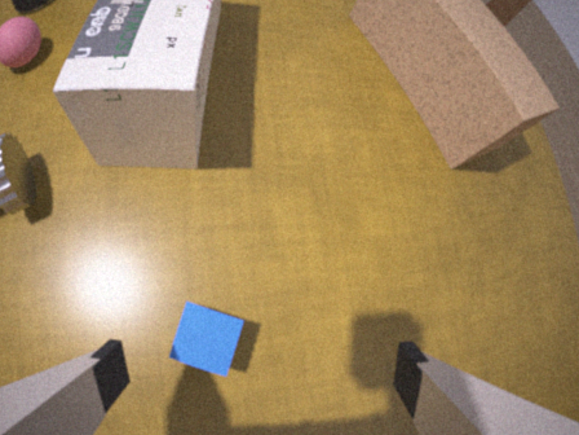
**How far away does the bolt at <0, 178> sit from the point where this was shot? Measure in meters.**
0.123 meters

**How far does the camera sit from the box at <142, 71>? Measure in meters.**
0.120 meters

**How far is the box at <142, 71> from the block at <206, 339>? Measure in meters.**
0.125 meters

**I'd like to know the distance between the spot at pixel <480, 35> and the bolt at <0, 178>. Measure in meters.**
0.327 meters

